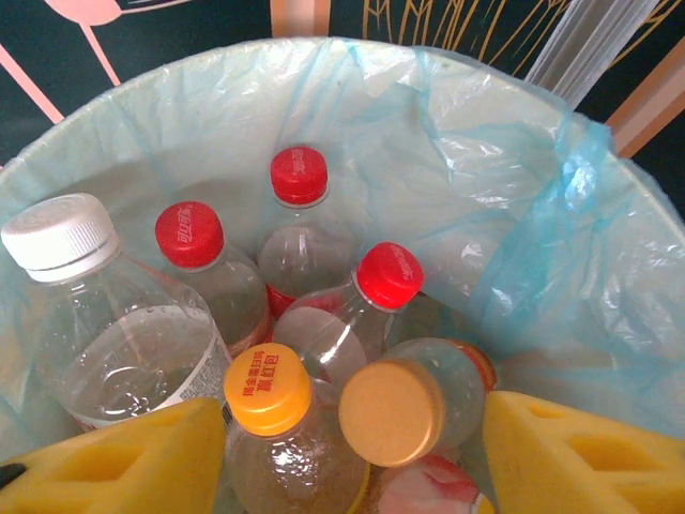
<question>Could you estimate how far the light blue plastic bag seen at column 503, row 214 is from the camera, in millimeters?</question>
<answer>217</answer>
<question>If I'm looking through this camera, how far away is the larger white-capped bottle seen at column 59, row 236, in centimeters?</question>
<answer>13.8</answer>
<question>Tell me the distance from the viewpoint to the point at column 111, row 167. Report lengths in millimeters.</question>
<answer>168</answer>
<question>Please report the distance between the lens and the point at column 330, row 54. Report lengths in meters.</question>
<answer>0.188</answer>
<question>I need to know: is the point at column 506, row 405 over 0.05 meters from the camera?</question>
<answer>yes</answer>
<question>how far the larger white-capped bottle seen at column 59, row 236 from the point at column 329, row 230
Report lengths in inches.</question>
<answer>5.8</answer>
